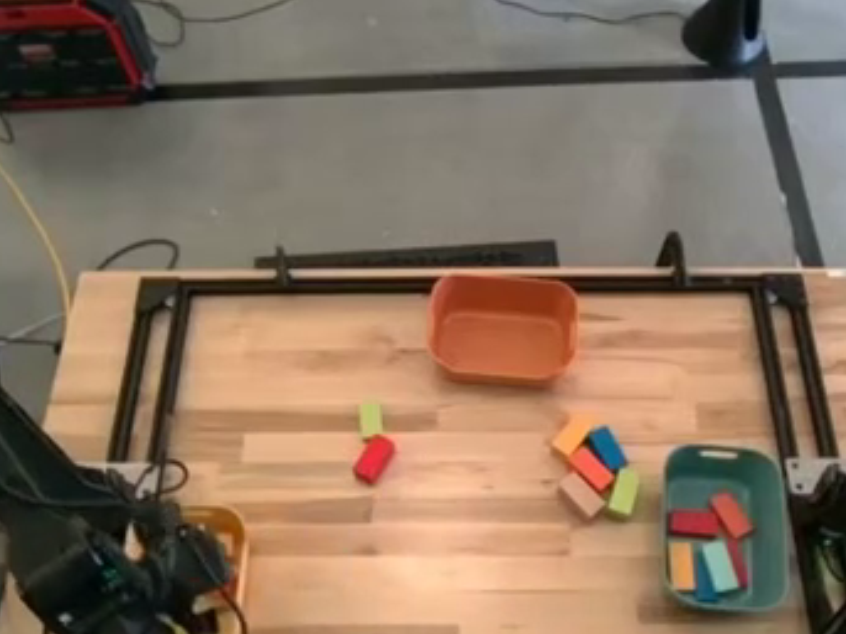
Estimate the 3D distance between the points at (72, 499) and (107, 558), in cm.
24.9
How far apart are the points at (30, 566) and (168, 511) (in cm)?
19.1
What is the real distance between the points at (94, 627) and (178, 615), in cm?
13.1
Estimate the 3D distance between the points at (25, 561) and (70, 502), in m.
0.246
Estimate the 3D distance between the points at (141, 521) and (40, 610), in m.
0.187
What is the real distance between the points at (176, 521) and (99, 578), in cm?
17.0
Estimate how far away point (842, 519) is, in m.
0.892
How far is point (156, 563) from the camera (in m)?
0.775
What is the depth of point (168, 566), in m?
0.782
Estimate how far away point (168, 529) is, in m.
0.825
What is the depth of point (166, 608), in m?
0.787
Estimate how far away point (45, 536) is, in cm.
65.6
